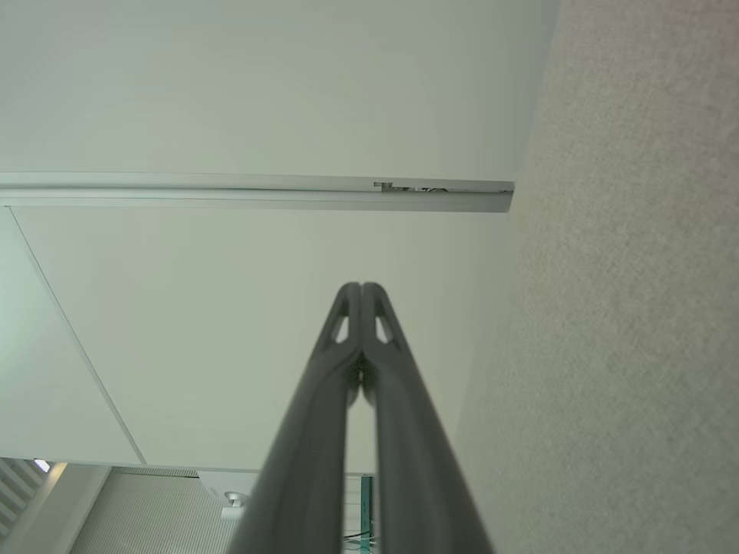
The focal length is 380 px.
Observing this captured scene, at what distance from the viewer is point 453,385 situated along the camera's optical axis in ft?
3.39

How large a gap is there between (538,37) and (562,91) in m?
0.37

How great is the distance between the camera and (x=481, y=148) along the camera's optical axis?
65.9 cm

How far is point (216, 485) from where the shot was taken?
1.39 meters

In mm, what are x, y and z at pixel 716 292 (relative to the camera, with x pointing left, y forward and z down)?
(-139, 146, 6)

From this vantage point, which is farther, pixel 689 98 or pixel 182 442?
pixel 182 442

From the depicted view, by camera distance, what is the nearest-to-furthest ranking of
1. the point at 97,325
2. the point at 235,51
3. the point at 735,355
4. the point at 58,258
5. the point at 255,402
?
1. the point at 735,355
2. the point at 235,51
3. the point at 58,258
4. the point at 97,325
5. the point at 255,402

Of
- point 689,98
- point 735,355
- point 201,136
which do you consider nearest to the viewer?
point 735,355

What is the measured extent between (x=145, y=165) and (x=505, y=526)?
0.78 m

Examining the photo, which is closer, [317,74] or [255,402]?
[317,74]

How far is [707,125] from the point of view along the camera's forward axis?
0.491 feet

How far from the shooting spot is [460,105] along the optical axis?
0.62m

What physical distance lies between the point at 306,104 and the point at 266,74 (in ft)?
0.25

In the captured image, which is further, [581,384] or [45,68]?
[45,68]

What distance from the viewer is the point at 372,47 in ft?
1.86

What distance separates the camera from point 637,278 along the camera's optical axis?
19.0 centimetres

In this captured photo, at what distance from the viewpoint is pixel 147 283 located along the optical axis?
2.710 feet

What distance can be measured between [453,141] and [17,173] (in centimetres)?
82.7

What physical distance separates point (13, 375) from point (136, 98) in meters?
0.93

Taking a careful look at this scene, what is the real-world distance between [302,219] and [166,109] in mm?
297

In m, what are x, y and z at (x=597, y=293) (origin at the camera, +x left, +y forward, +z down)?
(-0.137, 0.224, 0.010)

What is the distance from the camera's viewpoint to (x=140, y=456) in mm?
1221

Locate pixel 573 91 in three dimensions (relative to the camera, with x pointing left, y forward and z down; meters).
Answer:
(-0.146, 0.263, -0.133)
